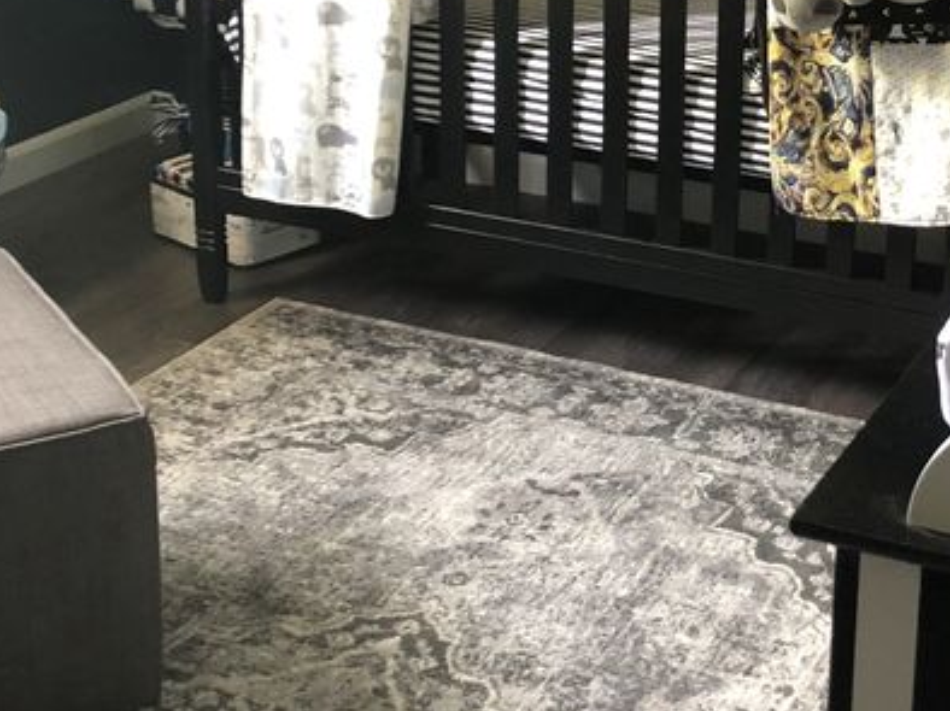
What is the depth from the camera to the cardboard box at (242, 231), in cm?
352.0
